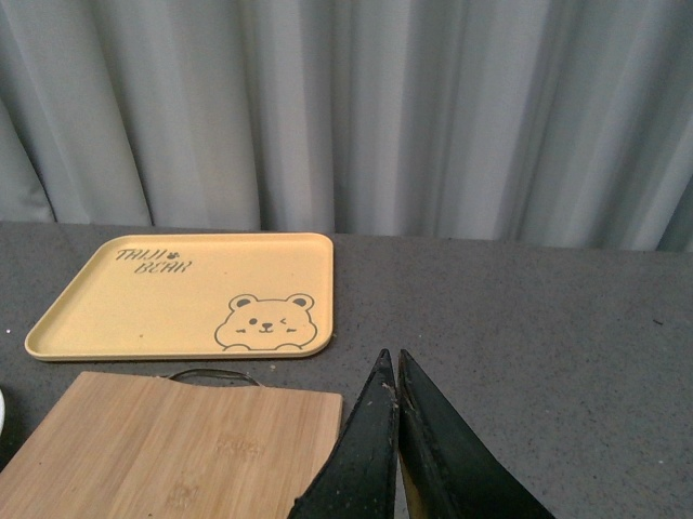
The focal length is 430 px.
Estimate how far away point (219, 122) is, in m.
0.552
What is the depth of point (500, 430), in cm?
36.1
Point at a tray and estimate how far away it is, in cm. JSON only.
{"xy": [165, 296], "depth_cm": 51.2}
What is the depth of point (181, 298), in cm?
50.8
